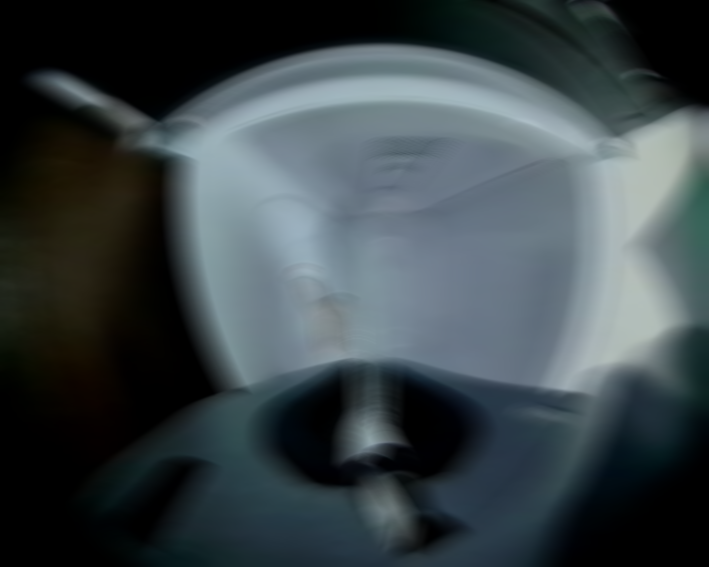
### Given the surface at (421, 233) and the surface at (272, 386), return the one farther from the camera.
surface at (421, 233)

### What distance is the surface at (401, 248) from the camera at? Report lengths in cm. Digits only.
30.7

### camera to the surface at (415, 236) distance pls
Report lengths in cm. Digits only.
30.2

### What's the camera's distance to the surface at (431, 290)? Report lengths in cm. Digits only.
32.5

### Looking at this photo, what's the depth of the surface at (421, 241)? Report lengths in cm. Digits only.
30.5

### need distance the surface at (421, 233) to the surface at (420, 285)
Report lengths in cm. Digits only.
10.4

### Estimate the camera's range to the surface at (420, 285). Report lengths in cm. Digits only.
32.3

